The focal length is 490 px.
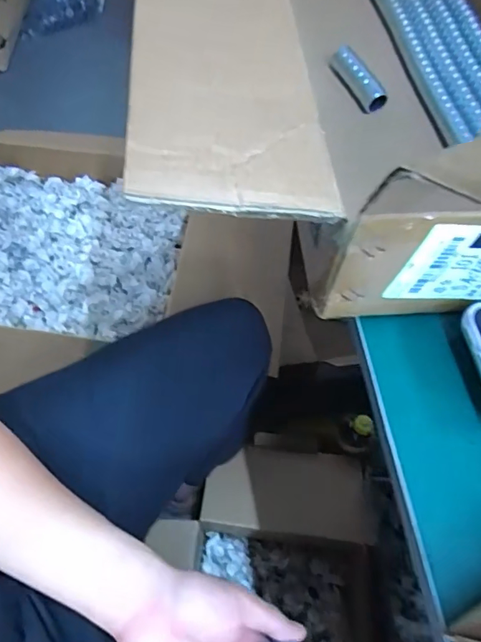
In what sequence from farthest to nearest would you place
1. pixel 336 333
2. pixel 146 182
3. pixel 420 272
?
pixel 336 333, pixel 420 272, pixel 146 182

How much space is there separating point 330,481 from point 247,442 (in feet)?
0.52

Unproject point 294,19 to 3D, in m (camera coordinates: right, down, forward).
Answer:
(0.070, -0.397, 0.627)

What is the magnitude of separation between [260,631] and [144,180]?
1.133ft

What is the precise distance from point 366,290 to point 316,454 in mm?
634

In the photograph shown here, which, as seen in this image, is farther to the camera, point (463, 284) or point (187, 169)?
point (463, 284)

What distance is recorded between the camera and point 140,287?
86.8 cm

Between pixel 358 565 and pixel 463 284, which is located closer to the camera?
pixel 463 284

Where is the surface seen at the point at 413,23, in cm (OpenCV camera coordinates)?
(19.3, -33.4, 54.3)

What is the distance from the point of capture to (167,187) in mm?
249

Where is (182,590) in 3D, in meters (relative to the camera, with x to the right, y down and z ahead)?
(-0.043, 0.198, 0.366)

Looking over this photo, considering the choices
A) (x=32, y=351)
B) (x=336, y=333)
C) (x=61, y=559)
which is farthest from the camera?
(x=336, y=333)

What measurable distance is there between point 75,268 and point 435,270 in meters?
0.73

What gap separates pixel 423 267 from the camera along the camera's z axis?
0.31 m

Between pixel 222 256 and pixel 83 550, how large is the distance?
57.8 centimetres

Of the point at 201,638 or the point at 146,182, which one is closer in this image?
the point at 146,182

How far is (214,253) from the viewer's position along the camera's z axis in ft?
2.83

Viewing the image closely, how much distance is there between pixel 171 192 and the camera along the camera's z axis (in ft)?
0.81

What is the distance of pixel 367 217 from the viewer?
0.872 feet

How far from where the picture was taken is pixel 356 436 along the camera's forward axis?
906 millimetres

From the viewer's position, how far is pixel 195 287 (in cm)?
88.9

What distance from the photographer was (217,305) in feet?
1.98

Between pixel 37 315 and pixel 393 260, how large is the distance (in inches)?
28.94
